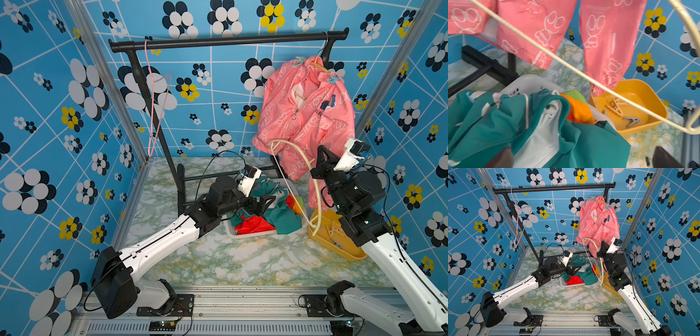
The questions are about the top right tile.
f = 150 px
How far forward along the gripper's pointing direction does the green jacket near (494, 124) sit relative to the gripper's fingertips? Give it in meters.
Approximately 0.107 meters.
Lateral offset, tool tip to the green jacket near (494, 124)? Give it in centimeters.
12.7 centimeters left, roughly.
